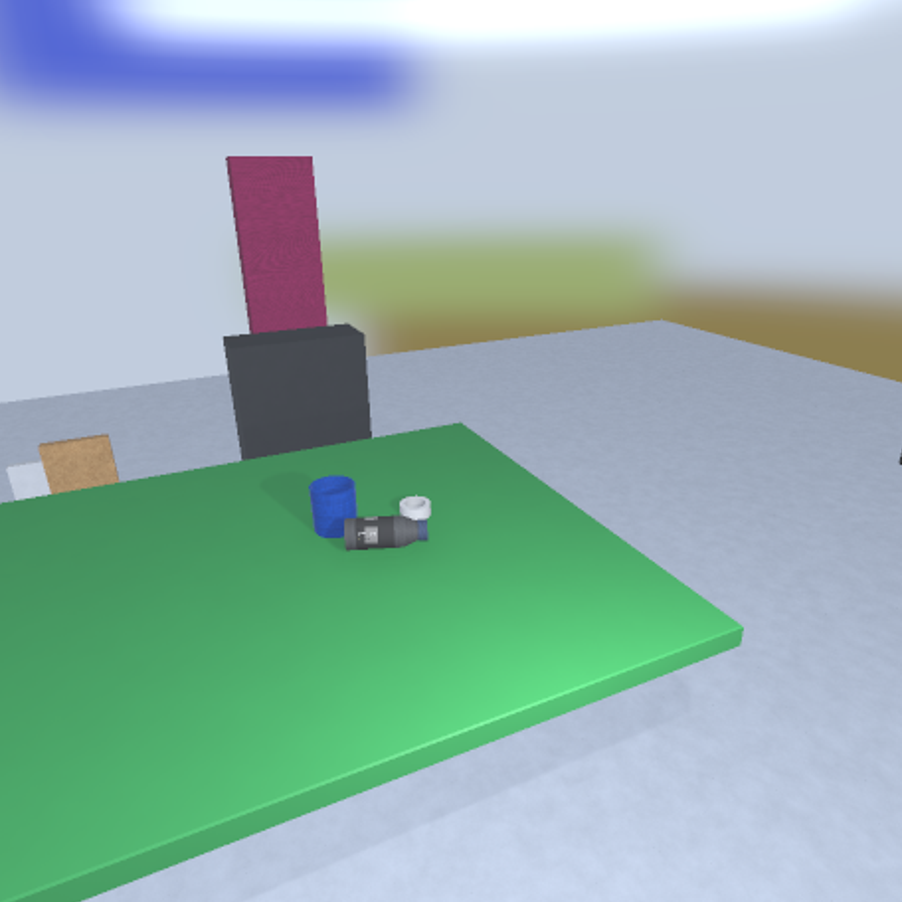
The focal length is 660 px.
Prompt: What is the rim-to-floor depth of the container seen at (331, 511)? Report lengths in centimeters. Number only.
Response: 6.7

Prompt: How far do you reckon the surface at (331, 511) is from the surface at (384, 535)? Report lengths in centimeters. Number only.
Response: 9.2

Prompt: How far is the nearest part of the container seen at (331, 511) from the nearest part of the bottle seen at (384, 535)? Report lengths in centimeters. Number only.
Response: 1.2

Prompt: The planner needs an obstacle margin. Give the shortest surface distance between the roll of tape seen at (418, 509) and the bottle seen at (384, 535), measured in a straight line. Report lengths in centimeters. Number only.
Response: 4.8

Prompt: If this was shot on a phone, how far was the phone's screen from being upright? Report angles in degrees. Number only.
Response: 23

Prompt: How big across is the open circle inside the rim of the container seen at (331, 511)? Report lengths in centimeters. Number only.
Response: 6.1

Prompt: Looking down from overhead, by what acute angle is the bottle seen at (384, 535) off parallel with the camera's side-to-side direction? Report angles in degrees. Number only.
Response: 5

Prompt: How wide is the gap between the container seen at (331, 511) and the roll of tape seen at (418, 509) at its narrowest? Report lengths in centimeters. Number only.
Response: 6.6

